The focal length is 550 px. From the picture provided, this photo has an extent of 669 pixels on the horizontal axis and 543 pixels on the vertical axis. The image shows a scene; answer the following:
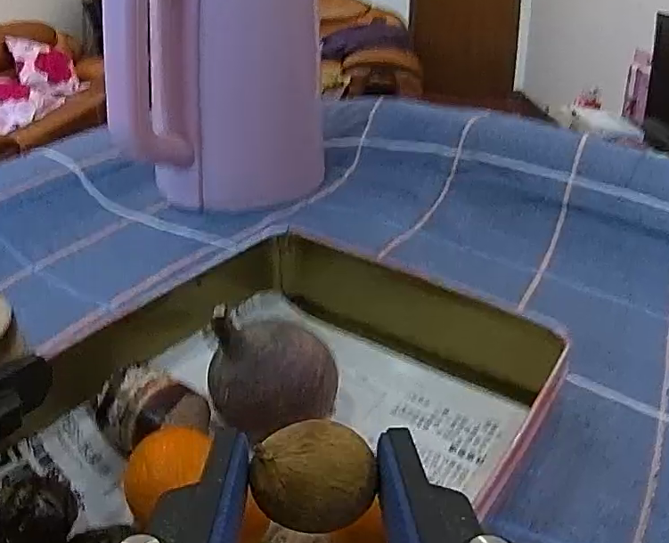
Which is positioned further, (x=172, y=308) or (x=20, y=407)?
(x=172, y=308)

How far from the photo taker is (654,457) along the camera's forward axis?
19.3 cm

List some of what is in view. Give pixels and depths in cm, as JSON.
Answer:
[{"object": "round brown fruit", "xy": [313, 474], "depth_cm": 10.7}, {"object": "tray", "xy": [416, 314], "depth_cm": 23.8}]

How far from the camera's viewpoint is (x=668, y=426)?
0.208 metres

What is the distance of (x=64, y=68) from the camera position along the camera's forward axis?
261.5 cm

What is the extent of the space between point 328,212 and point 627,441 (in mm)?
251

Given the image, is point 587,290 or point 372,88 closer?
point 587,290

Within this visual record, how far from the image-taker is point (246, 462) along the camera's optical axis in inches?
4.29

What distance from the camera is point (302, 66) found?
371 mm

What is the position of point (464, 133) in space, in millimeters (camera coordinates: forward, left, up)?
(406, -101, 106)

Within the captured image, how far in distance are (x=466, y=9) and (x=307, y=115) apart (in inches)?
157.44

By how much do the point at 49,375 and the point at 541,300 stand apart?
251 millimetres

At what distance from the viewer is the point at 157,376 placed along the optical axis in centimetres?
18.6

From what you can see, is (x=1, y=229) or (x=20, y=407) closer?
(x=20, y=407)

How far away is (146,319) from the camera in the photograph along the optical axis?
0.210m

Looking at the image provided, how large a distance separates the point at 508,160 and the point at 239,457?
336 millimetres

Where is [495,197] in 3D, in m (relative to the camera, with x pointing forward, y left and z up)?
(0.377, -0.115, 0.054)

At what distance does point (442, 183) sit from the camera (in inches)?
15.74
